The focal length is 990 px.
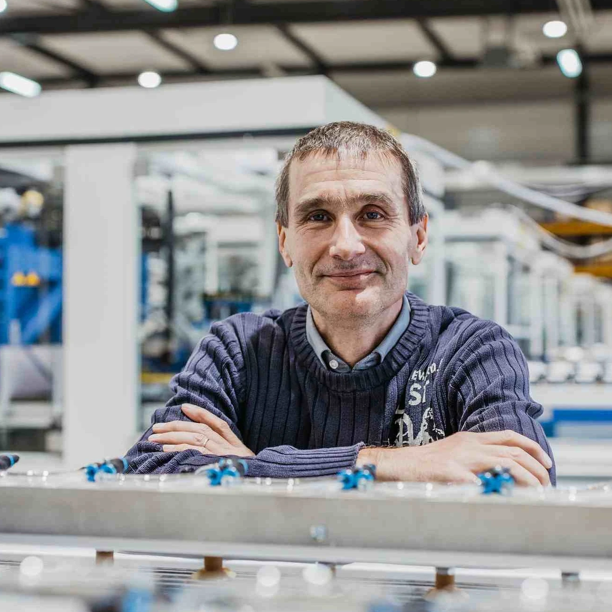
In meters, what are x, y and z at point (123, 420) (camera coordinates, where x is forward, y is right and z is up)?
(3.90, -0.71, -0.45)

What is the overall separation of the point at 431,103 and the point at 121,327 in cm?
925

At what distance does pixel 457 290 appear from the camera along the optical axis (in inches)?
219

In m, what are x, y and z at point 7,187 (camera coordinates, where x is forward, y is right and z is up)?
(5.40, -1.61, 0.64)

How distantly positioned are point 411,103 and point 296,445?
1118 centimetres

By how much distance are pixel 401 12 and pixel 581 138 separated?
395 centimetres

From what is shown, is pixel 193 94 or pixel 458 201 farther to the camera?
pixel 458 201

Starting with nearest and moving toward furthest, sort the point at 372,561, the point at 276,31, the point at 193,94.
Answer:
the point at 372,561 → the point at 193,94 → the point at 276,31

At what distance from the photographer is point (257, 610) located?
662 mm

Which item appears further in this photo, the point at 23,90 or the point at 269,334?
the point at 23,90

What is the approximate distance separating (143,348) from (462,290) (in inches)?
74.8

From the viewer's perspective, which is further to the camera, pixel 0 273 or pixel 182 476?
pixel 0 273

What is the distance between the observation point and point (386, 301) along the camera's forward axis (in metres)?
1.62

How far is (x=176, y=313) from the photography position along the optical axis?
4.71m

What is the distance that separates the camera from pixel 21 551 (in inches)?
37.7

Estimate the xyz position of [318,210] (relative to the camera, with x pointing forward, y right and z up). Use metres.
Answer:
(1.64, 0.02, 0.16)

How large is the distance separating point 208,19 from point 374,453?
837 centimetres

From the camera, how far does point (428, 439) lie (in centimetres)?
161

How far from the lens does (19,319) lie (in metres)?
5.44

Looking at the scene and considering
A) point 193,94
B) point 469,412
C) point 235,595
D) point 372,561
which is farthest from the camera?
point 193,94

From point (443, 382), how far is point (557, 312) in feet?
23.7

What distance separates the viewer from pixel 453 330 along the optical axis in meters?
1.69

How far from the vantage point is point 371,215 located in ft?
5.36
